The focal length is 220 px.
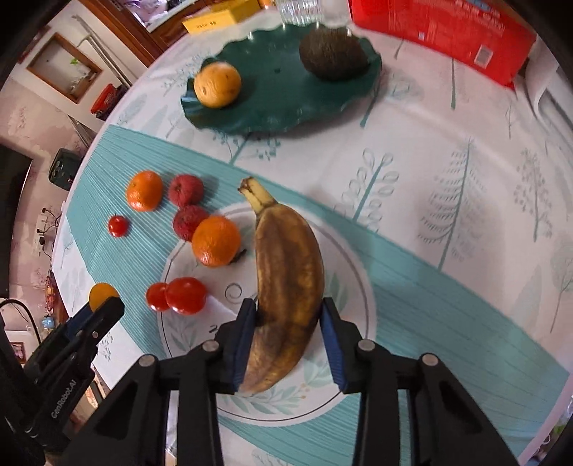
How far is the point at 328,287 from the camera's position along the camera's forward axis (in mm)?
160

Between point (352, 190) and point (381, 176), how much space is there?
0.095ft

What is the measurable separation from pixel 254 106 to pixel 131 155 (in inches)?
8.14

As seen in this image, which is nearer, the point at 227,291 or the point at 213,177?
the point at 227,291

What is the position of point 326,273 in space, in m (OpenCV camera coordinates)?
(0.029, 0.020, 0.163)

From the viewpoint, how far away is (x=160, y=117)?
0.246m

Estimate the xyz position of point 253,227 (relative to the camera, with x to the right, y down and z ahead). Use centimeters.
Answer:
(-2.9, -1.6, 18.1)

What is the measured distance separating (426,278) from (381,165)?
10.0cm

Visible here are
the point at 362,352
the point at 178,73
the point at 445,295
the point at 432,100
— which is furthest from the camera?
the point at 178,73

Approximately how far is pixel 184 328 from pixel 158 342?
0.046 m

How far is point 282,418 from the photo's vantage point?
149mm

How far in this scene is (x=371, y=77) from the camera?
157 mm

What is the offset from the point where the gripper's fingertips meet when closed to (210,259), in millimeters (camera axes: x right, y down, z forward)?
(-59, -27, 26)

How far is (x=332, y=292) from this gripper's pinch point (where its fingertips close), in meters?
0.044

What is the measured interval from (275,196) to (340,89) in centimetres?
13.6

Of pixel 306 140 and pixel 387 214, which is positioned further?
pixel 306 140

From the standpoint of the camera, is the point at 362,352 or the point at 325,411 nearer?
the point at 362,352

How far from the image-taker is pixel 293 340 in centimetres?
10.7

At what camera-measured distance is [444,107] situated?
0.158 metres

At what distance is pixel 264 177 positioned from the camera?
0.613ft

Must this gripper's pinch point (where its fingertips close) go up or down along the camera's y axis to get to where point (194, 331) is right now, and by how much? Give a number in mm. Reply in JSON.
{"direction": "down", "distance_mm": 42}

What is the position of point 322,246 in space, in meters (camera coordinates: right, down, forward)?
(0.027, 0.000, 0.166)

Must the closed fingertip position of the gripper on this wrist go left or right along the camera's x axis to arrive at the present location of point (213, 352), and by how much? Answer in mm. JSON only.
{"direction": "left", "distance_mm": 29}

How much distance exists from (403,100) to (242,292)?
249 millimetres

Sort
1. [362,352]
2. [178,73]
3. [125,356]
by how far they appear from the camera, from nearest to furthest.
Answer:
1. [362,352]
2. [125,356]
3. [178,73]

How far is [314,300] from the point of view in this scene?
4.27 inches

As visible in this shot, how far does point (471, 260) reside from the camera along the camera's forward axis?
0.135 metres
